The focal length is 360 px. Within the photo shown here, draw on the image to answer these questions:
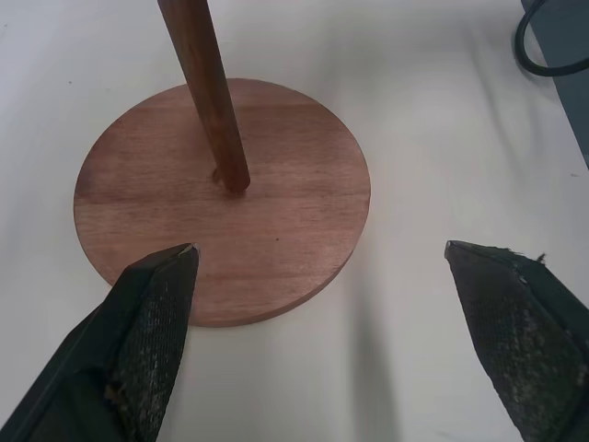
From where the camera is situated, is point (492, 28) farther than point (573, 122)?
Yes

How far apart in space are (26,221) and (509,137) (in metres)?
0.262

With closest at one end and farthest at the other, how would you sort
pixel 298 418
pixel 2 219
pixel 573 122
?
pixel 298 418
pixel 2 219
pixel 573 122

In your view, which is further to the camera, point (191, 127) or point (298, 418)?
point (191, 127)

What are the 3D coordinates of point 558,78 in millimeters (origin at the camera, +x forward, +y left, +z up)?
(234, -173, 95)

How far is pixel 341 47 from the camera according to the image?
0.801 ft

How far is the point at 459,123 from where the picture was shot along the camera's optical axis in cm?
21.3

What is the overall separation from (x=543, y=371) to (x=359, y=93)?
19.1cm

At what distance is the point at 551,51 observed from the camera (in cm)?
24.8

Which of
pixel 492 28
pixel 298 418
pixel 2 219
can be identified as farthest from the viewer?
pixel 492 28

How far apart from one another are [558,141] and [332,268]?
0.162 m

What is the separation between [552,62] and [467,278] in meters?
0.235

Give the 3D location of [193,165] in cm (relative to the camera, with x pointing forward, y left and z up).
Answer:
(18.0, 5.0, 2.9)

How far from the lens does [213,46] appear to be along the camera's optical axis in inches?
4.25

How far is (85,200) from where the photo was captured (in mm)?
169

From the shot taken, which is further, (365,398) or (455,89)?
(455,89)

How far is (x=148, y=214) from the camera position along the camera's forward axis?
166 millimetres

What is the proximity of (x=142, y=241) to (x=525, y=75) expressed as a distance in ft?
0.834

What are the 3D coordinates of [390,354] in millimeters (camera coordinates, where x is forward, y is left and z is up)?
(148, -39, -54)

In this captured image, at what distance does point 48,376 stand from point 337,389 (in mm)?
109

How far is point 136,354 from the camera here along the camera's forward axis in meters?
0.064

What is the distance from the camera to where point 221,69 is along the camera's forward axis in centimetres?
11.7

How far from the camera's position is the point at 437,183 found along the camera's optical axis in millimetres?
191
